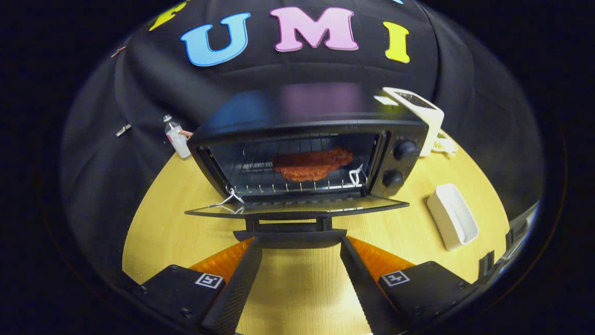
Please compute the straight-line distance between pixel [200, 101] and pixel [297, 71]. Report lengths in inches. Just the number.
19
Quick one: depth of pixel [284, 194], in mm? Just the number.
268
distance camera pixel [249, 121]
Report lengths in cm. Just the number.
19
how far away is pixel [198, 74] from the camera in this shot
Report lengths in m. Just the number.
0.55
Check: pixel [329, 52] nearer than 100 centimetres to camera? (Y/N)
Y
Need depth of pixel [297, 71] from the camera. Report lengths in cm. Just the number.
62
